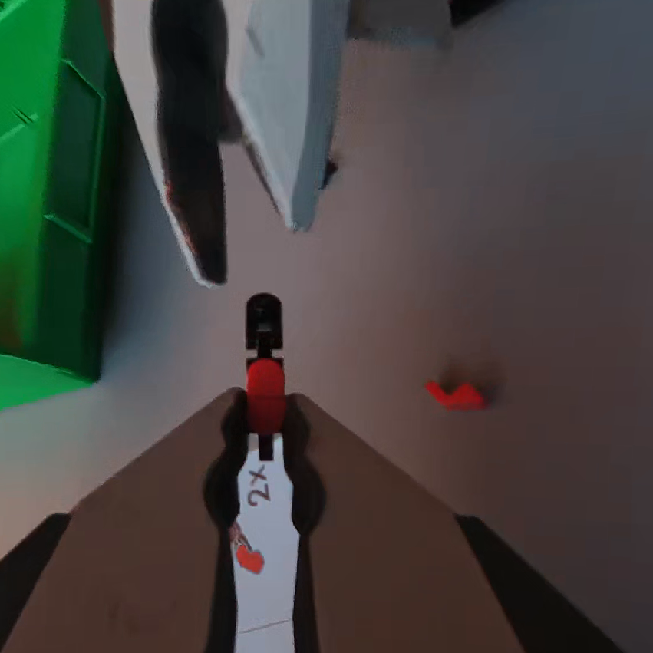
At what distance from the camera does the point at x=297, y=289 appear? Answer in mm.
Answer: It's about 242 millimeters away.
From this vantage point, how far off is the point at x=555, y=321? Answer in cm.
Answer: The point at x=555, y=321 sits about 18.8 centimeters away.
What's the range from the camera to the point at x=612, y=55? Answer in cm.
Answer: Roughly 21.4 centimeters.
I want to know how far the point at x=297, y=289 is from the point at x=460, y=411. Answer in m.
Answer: The distance is about 0.083 meters.
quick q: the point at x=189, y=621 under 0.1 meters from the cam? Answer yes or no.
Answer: yes
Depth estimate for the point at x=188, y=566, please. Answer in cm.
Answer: Around 7.9 centimeters.
